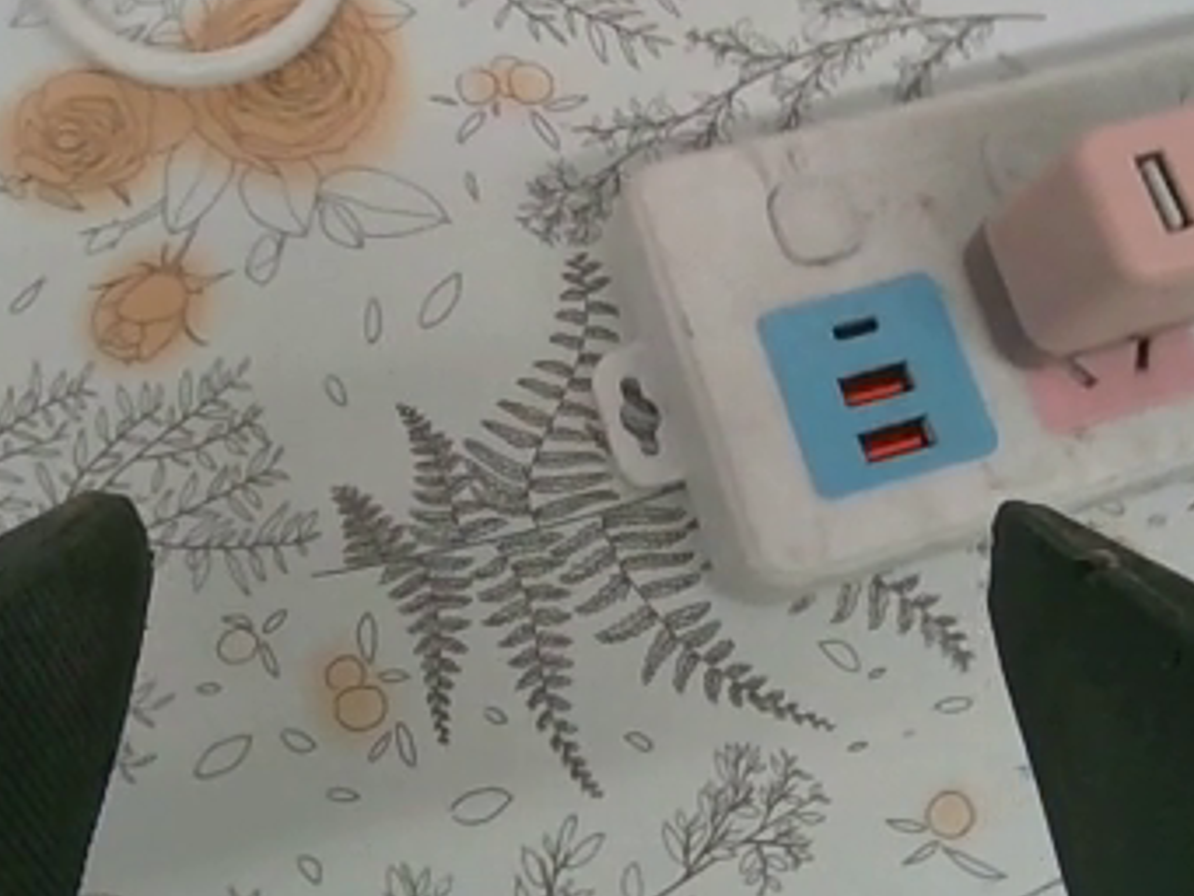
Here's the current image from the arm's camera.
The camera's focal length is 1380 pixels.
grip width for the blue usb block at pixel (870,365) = 3.3 cm
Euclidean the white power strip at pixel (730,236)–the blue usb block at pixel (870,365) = 3.3 cm
